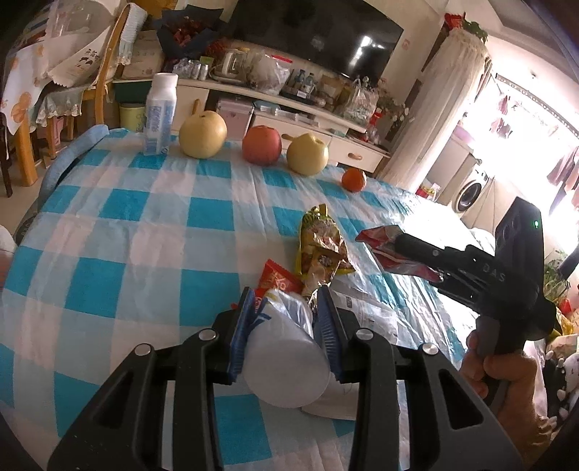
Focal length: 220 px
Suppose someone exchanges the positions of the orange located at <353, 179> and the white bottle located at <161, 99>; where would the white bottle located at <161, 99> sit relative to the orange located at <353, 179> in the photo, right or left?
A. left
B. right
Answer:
B
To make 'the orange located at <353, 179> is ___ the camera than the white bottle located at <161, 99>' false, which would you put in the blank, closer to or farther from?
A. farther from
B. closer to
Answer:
B
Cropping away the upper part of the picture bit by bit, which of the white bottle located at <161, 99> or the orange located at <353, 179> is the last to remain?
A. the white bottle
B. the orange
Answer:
B
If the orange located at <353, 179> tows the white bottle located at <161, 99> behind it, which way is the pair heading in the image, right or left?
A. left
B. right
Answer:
B
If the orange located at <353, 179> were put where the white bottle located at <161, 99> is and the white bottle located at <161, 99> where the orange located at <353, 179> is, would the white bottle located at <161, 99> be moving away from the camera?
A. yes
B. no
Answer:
A
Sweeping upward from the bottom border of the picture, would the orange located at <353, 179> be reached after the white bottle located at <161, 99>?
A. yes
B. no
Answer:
B
